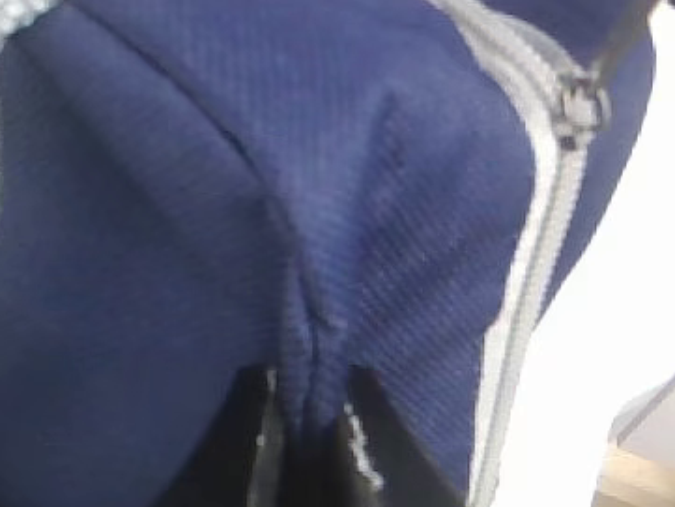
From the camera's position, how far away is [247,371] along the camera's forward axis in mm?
116

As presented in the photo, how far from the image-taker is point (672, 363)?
434 mm

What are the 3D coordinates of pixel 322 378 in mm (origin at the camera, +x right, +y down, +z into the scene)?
(-2, 14, 102)

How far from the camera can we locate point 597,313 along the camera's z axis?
440 mm

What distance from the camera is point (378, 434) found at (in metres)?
0.098

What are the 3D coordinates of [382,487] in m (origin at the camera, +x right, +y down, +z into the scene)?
(0.004, 0.022, 0.089)

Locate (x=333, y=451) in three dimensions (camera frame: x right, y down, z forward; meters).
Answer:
(0.000, 0.021, 0.098)

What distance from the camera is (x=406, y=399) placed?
0.121m

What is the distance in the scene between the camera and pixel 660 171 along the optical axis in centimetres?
54.0

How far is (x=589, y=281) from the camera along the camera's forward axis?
0.454 meters

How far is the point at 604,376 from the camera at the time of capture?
1.358ft

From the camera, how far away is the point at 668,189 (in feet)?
1.737
